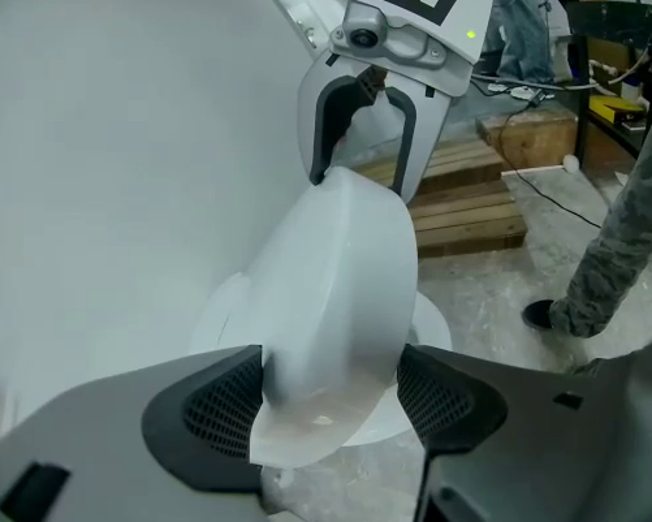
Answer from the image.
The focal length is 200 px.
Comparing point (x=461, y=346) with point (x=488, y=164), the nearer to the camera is point (x=461, y=346).
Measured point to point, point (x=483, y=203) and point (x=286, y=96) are 129.6 centimetres apart.
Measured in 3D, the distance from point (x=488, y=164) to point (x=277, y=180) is 105.6 centimetres.
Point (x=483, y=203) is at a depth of 73.4 centimetres.
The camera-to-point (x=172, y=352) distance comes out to 49.7 centimetres.
